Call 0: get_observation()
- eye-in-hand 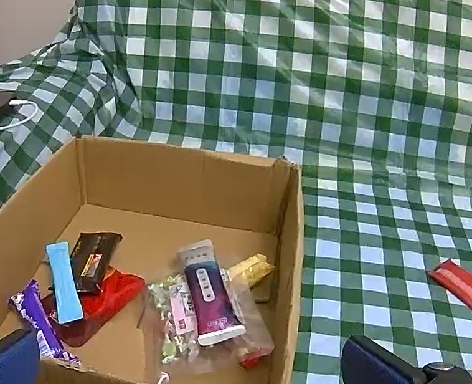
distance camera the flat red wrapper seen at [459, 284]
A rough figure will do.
558 millimetres
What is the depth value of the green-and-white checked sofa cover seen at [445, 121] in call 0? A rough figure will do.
768 millimetres
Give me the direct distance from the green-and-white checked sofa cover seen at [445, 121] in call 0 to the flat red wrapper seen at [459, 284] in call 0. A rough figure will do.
332 millimetres
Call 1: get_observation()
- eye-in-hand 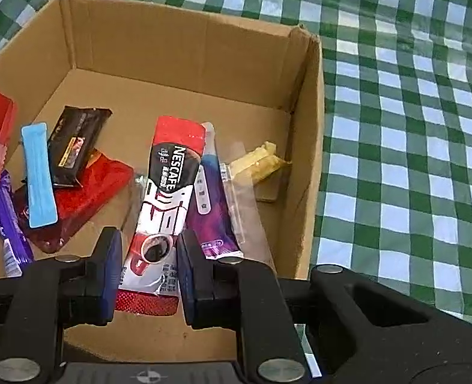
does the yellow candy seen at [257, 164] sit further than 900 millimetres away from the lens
No
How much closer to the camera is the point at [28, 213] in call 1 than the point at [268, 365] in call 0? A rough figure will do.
56 millimetres
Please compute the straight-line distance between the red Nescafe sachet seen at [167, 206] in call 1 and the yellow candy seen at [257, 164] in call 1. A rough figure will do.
249 millimetres
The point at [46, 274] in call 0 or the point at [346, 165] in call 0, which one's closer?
The point at [46, 274] in call 0
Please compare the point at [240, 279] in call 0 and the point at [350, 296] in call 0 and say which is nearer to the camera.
The point at [240, 279] in call 0
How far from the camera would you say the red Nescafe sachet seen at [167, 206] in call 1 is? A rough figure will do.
152 millimetres
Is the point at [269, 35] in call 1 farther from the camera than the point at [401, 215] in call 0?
No
